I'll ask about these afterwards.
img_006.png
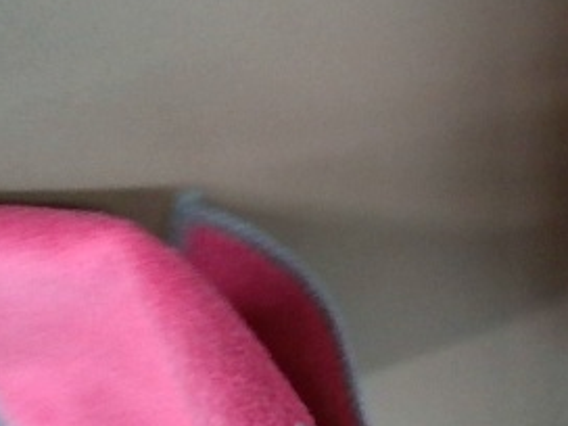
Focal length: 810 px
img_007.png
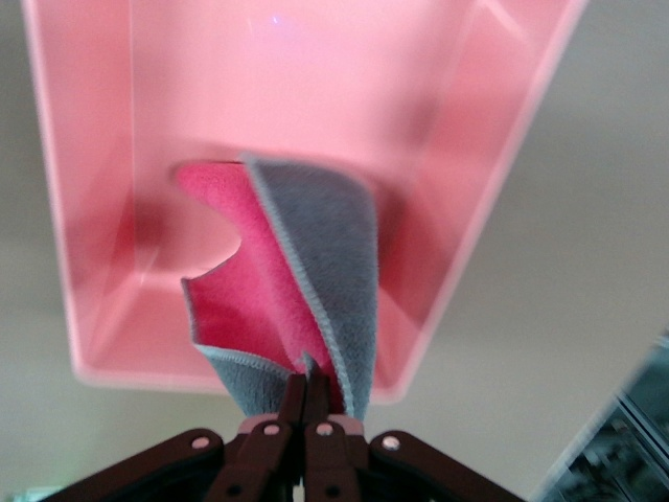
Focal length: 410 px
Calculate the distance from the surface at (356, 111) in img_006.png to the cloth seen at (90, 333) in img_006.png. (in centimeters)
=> Around 11.4 cm
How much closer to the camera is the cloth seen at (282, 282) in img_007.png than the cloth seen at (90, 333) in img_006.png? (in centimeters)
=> 7.3 cm
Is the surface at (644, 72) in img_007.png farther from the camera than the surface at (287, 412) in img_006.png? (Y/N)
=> Y
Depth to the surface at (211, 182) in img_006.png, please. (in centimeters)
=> Around 26.8 cm
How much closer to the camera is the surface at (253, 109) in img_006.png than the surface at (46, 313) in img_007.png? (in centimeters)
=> 11.2 cm
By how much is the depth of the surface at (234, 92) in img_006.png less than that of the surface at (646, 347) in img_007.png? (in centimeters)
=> 23.6 cm
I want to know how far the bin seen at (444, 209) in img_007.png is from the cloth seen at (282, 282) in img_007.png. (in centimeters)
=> Around 13.8 cm
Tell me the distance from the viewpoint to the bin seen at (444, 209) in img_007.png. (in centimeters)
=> Around 28.1 cm
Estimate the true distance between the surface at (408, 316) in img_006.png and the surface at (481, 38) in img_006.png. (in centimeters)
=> Around 10.5 cm
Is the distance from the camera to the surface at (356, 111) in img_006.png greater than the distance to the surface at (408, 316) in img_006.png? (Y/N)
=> N
